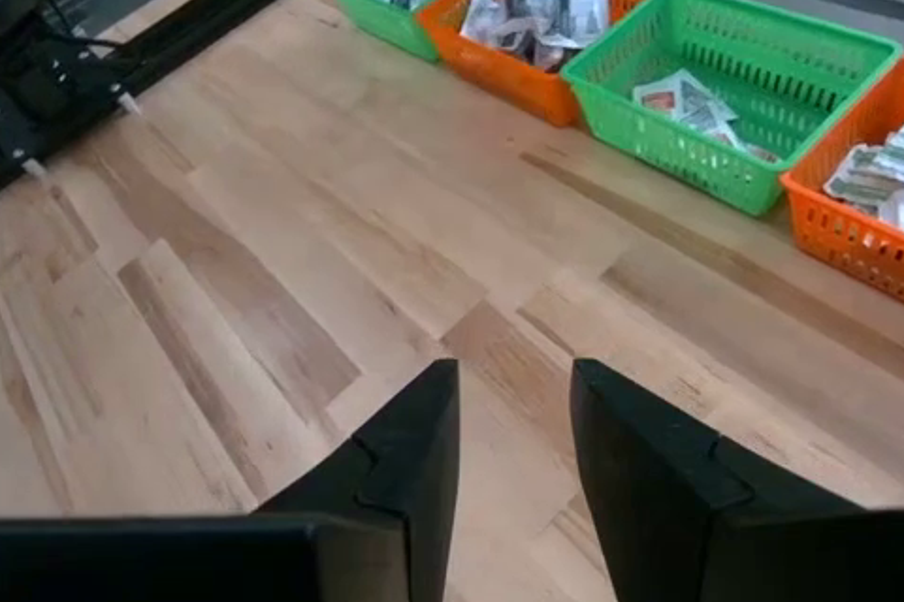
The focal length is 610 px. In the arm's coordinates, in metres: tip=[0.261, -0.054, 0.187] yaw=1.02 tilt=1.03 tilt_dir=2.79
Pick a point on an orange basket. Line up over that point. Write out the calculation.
Orange basket: pixel (511, 79)
Spot straight below the gripper: (633, 583)
Gap right in the picture: about -0.029 m
Gap up in the picture: about 0.315 m
Picture right, in the arm's axes = (cos(yaw), sin(yaw)) = (cos(1.02), sin(1.02)) = (0.523, 0.852)
Picture up, in the arm's axes = (-sin(yaw), cos(yaw)) = (-0.852, 0.523)
Move = gap right * picture right + gap up * picture up = -0.029 * (0.523, 0.852) + 0.315 * (-0.852, 0.523) = (-0.284, 0.140) m
New position = tip + move = (0.261, -0.054) + (-0.284, 0.140) = (-0.023, 0.086) m
Distance to move = sqrt((-0.284)^2 + 0.140^2) = 0.317 m
Already lined up (within 0.02 m)? 0.317 >= 0.02, so no
